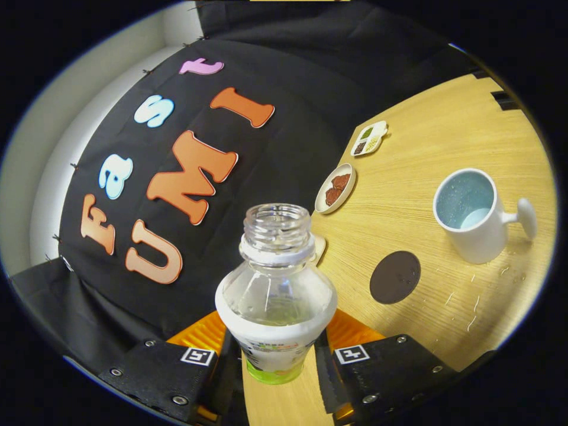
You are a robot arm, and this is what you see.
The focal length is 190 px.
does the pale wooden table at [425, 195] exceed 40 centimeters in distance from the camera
No
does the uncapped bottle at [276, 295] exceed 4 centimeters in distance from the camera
Yes
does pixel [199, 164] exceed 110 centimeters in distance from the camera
No
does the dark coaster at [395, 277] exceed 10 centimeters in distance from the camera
Yes
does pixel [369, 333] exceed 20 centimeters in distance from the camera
No
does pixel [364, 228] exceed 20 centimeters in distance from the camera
Yes
